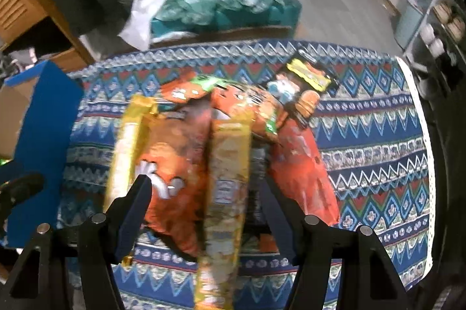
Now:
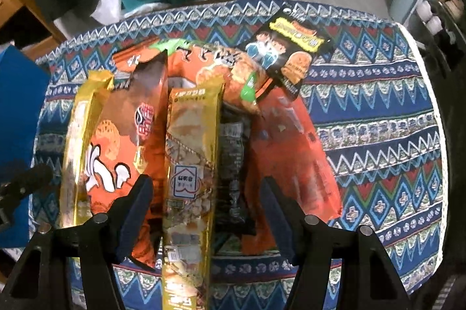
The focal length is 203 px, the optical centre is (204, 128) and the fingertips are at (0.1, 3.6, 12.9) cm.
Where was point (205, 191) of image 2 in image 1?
[239, 199]
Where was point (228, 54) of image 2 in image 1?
[257, 94]
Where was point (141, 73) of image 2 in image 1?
[192, 107]
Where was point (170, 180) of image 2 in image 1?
[212, 191]
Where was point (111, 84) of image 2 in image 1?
[155, 110]
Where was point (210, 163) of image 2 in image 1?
[244, 178]
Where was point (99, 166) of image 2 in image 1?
[156, 178]
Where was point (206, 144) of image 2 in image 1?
[241, 165]
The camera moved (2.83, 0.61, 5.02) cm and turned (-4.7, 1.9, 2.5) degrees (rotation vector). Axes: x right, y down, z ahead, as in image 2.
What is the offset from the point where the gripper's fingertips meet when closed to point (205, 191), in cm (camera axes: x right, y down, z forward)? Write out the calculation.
Same point in image 1: (239, 199)
Lens distortion: too large to triangulate
Estimated depth ≈ 13.4 cm
Right of the camera = (x − centre x) × depth / focal length = (205 − 204) × 13.4 / 203 = 0.1 cm
Down from the camera = (y − centre y) × depth / focal length = (191 − 128) × 13.4 / 203 = 4.2 cm
Offset = (right, down, depth) − fingertips = (0.1, 4.2, 13.4) − (0.1, 3.6, 12.9) = (0.0, 0.6, 0.5) cm
Is that point where the fingertips would close? yes
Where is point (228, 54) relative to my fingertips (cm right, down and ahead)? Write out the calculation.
Same point in image 1: (257, 94)
Lens distortion: small
With the camera's turn undone = (257, 94) rotated by (4.7, -1.9, -2.5) degrees = (249, 75)
Shift in x = 249 − 228 = 21 px
Pixels from centre = 249 − 204 = 45 px
Depth = (focal length × move right − pixels from centre × move ahead) / shift = (203 × 2.83 − 45 × 5.02) / 21 = (574.49 − 225.9) / 21 = 348.59 / 21 = 16.6 cm
Right of the camera ≈ 2.1 cm
Down from the camera ≈ -6.4 cm
Offset = (right, down, depth) − fingertips = (2.1, -6.4, 16.6) − (0.1, 3.6, 12.9) = (2.0, -10.0, 3.7) cm
Is that point where the fingertips would close? no
